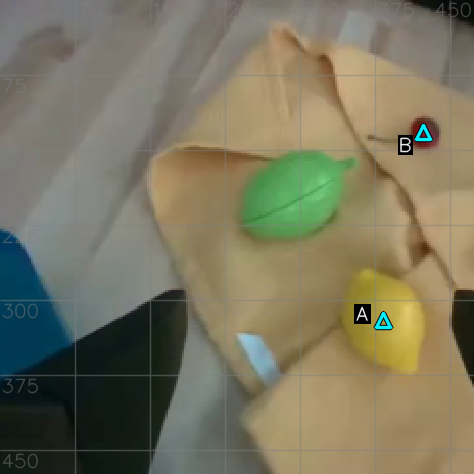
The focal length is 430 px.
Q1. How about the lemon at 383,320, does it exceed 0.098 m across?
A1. No

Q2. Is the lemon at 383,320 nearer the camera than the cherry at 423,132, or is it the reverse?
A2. lemon

